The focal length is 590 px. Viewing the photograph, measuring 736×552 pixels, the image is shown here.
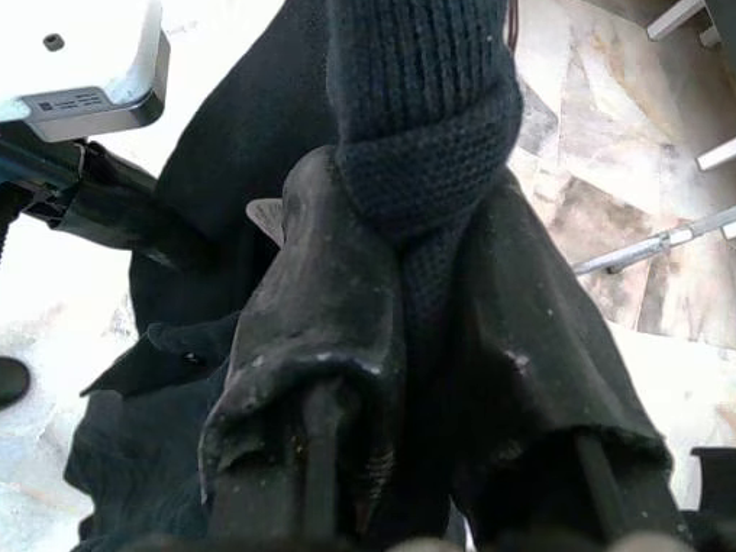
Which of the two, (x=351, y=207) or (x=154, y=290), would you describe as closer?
(x=351, y=207)

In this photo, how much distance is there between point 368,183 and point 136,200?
20.4 centimetres

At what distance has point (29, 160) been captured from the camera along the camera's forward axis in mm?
192

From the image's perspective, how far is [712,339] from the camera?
3.828 ft

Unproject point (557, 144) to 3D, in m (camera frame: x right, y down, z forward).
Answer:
(0.391, -0.272, 1.178)

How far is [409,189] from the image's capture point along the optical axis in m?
0.060

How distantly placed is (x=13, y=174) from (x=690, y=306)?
1.256m

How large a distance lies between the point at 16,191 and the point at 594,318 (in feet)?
0.678

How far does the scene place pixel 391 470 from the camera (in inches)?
2.56

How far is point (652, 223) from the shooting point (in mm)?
1204

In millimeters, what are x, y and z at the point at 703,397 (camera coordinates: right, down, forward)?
(649, 235, 1113)

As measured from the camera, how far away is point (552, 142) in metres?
1.174

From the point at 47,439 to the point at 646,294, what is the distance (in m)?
1.039

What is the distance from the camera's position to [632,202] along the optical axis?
120.1 cm

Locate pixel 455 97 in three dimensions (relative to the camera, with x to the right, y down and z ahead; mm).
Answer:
(9, -18, 58)

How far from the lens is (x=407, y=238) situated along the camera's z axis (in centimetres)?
6.2

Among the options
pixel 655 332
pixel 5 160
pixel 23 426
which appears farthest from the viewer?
pixel 655 332

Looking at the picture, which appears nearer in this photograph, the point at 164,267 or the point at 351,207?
the point at 351,207

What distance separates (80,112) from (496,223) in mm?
151

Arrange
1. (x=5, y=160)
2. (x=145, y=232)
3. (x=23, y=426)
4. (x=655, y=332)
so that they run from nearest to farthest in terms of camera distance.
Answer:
(x=5, y=160) < (x=145, y=232) < (x=23, y=426) < (x=655, y=332)

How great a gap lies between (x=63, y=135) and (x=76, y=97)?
2.7cm

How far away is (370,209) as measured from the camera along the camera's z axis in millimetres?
62

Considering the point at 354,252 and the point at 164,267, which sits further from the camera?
the point at 164,267
